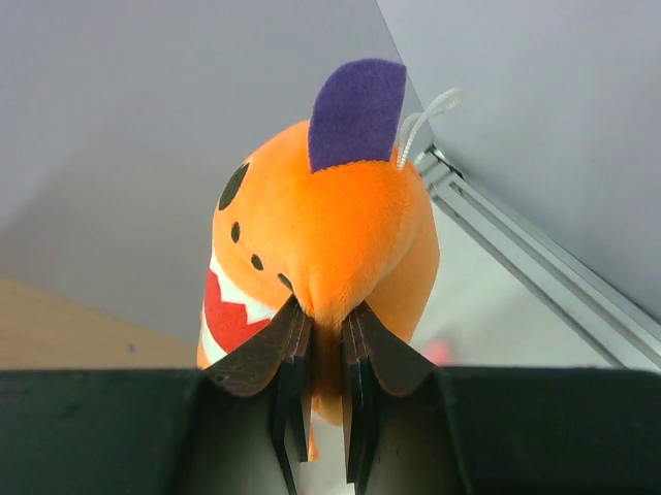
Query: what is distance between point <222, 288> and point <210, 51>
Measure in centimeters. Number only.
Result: 30.6
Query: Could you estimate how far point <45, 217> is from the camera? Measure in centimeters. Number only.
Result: 41.3
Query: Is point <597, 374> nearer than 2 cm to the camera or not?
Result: no
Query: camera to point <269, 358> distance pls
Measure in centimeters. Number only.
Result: 8.5
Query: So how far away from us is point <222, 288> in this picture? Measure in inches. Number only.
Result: 6.3
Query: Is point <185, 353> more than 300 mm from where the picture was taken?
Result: yes
